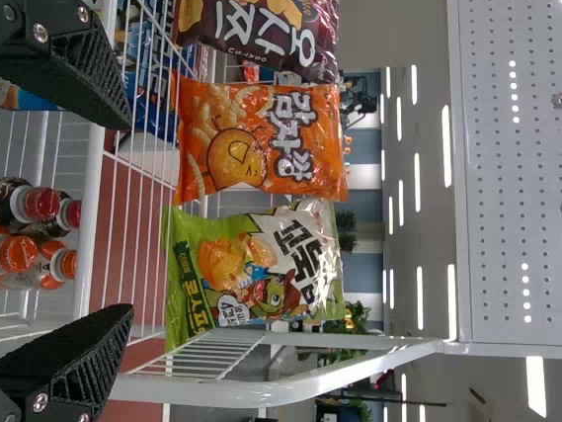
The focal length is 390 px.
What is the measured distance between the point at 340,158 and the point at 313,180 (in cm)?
5.0

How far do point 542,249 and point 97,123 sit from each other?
52.3cm

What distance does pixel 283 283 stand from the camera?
463 mm

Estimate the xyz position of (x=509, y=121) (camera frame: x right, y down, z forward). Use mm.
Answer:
(302, -119, 511)

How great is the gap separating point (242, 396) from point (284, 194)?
12.13 inches

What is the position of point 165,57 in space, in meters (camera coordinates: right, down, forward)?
(-0.157, -0.210, 0.532)

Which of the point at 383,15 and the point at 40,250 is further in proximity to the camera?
the point at 383,15

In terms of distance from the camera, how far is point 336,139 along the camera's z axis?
0.53 m

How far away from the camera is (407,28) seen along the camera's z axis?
2.11 metres

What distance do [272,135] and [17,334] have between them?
0.40 m

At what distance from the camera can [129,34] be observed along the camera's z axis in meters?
0.53

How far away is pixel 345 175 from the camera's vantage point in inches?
21.19

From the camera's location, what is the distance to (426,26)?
2.08m

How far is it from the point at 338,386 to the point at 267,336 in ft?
0.71

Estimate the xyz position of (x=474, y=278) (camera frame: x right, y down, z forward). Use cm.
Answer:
(24.5, 8.5, 48.8)

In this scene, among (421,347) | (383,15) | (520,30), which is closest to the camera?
(421,347)

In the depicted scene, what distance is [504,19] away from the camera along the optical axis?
0.53 m

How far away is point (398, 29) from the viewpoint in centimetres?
211.9

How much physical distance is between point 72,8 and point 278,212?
1.257 ft

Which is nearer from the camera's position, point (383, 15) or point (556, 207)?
point (556, 207)

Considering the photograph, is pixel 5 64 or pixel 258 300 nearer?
pixel 5 64

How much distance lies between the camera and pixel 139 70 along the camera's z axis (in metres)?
0.51

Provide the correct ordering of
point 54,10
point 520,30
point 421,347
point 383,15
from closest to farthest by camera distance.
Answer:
point 54,10 → point 421,347 → point 520,30 → point 383,15
